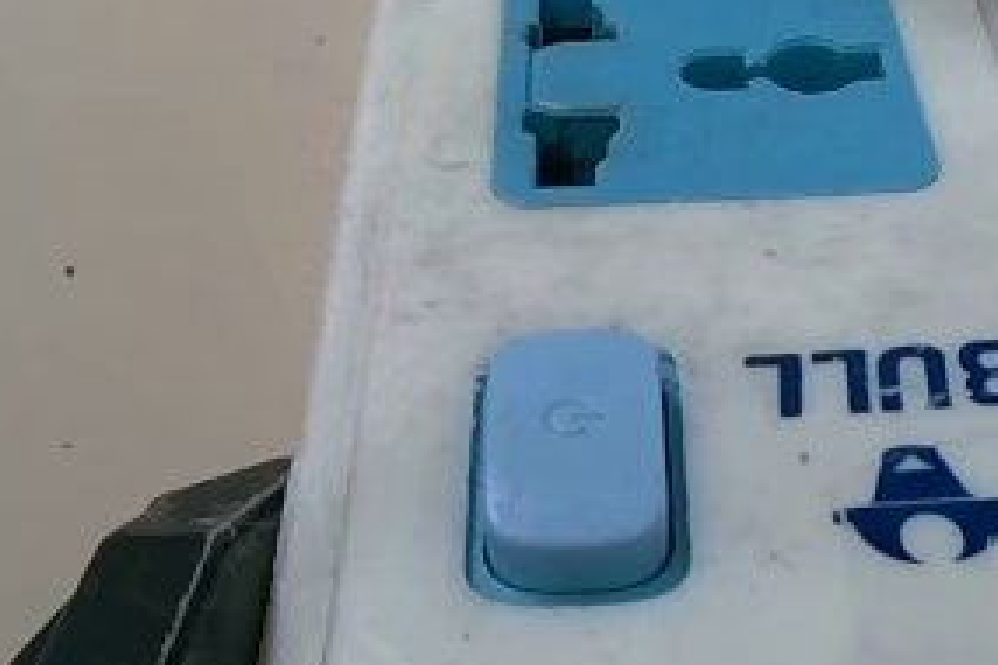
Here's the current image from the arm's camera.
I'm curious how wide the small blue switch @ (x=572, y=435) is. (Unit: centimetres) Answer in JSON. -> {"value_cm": 1}
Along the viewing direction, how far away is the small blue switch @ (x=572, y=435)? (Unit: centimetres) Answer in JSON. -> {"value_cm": 8}
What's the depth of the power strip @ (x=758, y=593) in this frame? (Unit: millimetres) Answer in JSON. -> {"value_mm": 76}
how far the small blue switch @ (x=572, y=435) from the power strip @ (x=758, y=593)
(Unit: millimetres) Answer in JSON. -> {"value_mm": 14}
